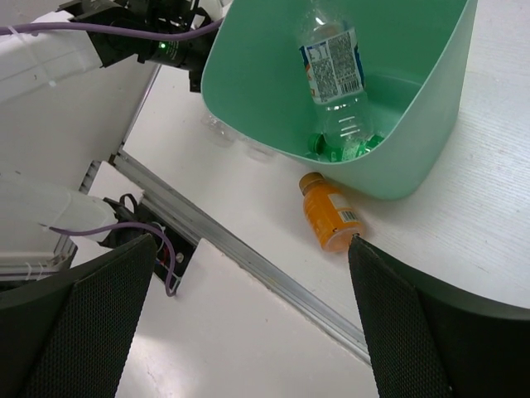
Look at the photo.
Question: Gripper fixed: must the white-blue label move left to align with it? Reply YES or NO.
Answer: YES

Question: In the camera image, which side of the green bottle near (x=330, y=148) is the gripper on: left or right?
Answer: left

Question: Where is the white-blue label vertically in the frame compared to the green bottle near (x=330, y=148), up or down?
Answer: up

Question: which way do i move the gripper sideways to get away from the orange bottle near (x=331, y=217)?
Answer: left

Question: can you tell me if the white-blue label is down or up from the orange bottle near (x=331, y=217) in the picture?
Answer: up

